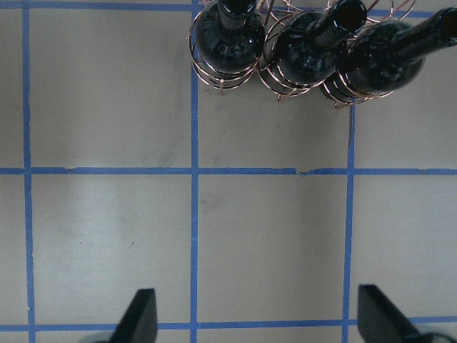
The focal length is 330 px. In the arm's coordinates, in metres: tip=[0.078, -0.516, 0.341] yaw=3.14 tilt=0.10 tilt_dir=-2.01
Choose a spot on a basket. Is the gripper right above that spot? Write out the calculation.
Basket: at (197, 64)
Going straight down, the gripper lands at: (229, 209)
Gap right in the picture ≈ -0.040 m
Gap up in the picture ≈ 0.195 m
Picture right, in the arm's axes = (cos(yaw), sin(yaw)) = (cos(3.14), sin(3.14)) = (-1.000, 0.002)
Picture up, in the arm's axes = (-sin(yaw), cos(yaw)) = (-0.002, -1.000)
Move = gap right · picture right + gap up · picture up = -0.040 · (-1.000, 0.002) + 0.195 · (-0.002, -1.000) = (0.040, -0.195) m
Target = tip + move = (0.078, -0.516) + (0.040, -0.195) = (0.118, -0.711) m
Length of the move = √(0.040² + (-0.195)²) = 0.199 m
Lined up (within 0.02 m)? 0.199 ≥ 0.02, so no
